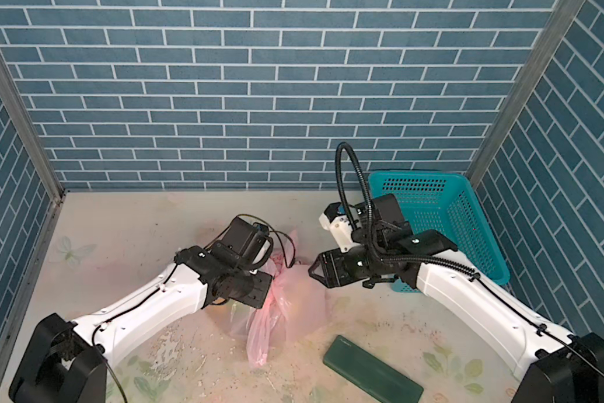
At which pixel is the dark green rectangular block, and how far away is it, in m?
(388, 385), 0.873 m
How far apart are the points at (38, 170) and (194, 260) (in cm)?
78.6
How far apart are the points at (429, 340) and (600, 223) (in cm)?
39.2
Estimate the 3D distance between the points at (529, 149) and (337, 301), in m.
0.573
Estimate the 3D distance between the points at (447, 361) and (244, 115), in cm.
73.6
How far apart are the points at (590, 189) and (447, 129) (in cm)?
37.7
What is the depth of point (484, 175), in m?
1.202
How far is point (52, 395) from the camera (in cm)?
46.9
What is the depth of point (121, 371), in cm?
90.4
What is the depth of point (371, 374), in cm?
88.5
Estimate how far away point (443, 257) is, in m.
0.582
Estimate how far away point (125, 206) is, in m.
1.222
